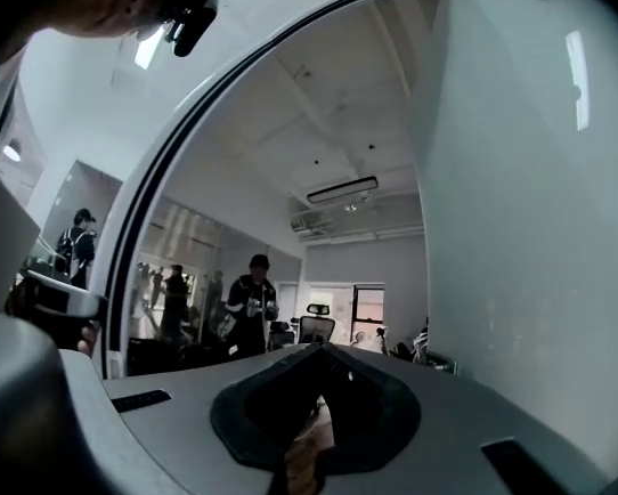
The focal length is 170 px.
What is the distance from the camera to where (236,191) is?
10.487 feet

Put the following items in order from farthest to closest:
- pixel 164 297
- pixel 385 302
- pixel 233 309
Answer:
pixel 385 302 → pixel 164 297 → pixel 233 309

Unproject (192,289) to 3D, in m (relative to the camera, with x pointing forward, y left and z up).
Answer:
(2.521, 1.955, -0.665)

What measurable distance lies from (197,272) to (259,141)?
8.237ft

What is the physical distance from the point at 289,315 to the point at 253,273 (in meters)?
2.850

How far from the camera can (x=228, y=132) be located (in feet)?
8.717

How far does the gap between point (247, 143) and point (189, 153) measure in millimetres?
1038

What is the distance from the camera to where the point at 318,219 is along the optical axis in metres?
4.500

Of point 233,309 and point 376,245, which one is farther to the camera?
point 376,245

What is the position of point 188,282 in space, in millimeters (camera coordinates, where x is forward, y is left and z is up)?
(2499, 1996, -546)

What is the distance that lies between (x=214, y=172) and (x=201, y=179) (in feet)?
0.999

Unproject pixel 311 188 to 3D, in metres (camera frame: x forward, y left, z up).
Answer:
(3.886, -0.060, 1.358)

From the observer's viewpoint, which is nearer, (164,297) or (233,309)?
(233,309)

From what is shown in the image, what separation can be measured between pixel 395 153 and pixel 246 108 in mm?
2435

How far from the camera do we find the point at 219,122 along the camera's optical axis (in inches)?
96.55

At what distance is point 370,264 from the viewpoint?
12.131 ft

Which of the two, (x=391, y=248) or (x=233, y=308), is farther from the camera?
(x=391, y=248)

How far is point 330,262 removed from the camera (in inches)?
170.93

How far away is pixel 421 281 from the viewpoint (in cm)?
292.0

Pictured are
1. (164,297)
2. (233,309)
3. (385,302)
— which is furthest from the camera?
(385,302)

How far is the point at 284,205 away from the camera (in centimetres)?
418.1

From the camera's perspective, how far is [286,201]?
4244mm

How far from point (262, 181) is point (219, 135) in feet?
4.301
